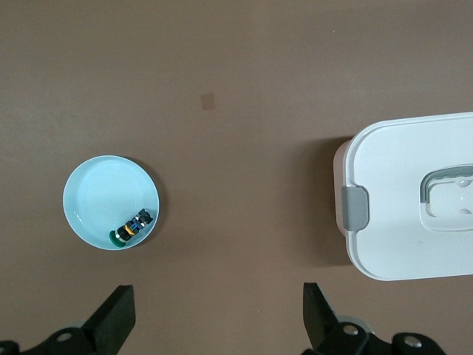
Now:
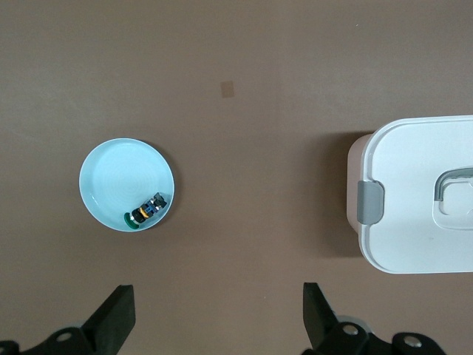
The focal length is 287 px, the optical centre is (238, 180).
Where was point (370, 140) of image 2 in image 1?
[350, 144]
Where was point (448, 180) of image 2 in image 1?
[434, 180]
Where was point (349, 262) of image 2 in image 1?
[340, 270]
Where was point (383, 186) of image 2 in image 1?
[366, 190]
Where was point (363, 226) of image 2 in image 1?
[349, 233]
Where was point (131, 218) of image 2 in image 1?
[117, 236]
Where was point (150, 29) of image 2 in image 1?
[128, 47]
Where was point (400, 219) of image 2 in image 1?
[386, 223]
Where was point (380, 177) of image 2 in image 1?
[363, 181]
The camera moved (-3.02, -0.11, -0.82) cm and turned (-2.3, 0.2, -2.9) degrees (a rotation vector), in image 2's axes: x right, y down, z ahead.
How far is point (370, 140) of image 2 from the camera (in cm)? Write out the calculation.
Match in image 1: (350, 144)
Lens distortion: small
Corrected for the turn = (350, 144) rotated by (2.3, -0.2, 2.9) degrees = (351, 138)
Parallax in x = 351 - 370 = -19 px
Pixels from centre = 351 - 238 = 113 px
Depth = (focal length * move right - pixels from centre * move ahead) / parallax = (287 * (-3.02) - 113 * (-0.82)) / (-19) = (-866.74 - (-92.66)) / (-19) = -774.08 / (-19) = 40.7 cm
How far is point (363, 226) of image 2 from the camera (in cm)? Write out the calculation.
Match in image 1: (349, 233)
Lens distortion: small
Corrected for the turn = (349, 233) rotated by (2.3, -0.2, 2.9) degrees = (345, 227)
Parallax in x = 345 - 363 = -18 px
Pixels from centre = 345 - 238 = 107 px
Depth = (focal length * move right - pixels from centre * move ahead) / parallax = (287 * (-3.02) - 107 * (-0.82)) / (-18) = (-866.74 - (-87.74)) / (-18) = -779 / (-18) = 43.3 cm
